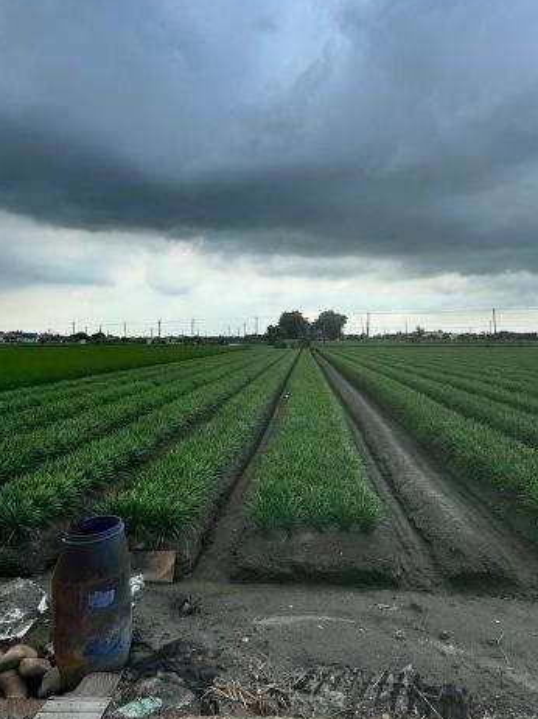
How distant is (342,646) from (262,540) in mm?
2259

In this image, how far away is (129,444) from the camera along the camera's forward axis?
1023 centimetres

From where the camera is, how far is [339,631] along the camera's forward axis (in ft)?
16.3

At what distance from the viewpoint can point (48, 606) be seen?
5.29 m

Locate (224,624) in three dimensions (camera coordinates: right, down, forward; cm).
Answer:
(-39, 239, 512)

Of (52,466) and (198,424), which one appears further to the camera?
(198,424)

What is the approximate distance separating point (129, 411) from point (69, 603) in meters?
10.9

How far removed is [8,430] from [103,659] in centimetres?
878

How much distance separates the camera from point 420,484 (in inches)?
367

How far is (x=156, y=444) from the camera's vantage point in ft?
37.6

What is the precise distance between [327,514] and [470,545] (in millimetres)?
1790

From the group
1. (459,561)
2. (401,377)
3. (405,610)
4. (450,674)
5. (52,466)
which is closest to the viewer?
(450,674)

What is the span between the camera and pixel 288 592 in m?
5.91

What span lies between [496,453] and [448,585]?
13.6ft

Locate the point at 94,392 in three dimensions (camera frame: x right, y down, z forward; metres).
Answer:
(-6.42, 1.16, 20.03)

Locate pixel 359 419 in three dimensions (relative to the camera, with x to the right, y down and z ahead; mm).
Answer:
(2964, 1869, 17200)

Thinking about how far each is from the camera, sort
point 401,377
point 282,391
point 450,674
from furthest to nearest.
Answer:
point 401,377 → point 282,391 → point 450,674

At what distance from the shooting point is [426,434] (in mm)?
12923

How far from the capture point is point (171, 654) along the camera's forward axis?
14.8 ft

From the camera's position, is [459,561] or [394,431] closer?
[459,561]

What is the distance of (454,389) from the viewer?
2188cm

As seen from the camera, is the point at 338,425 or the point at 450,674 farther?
the point at 338,425

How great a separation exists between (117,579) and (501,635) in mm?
3397
